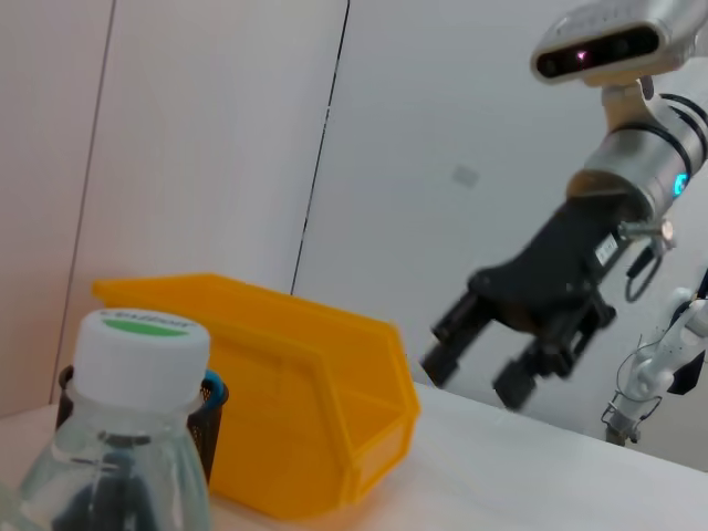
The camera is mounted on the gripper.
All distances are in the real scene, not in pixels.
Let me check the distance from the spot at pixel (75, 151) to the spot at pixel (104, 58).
0.076 m

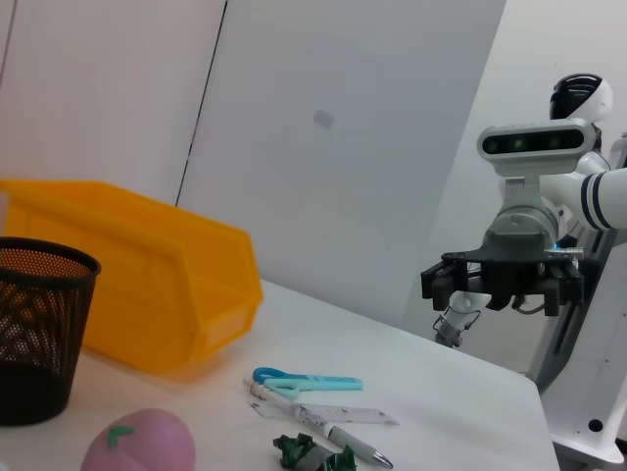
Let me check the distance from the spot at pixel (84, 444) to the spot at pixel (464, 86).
0.683 m

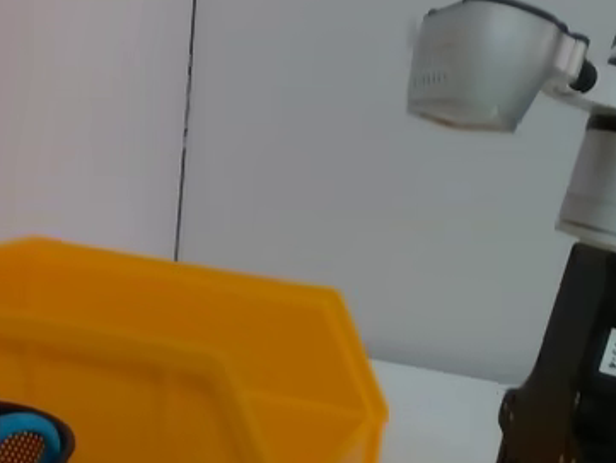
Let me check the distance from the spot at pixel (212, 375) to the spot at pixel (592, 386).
0.154 m

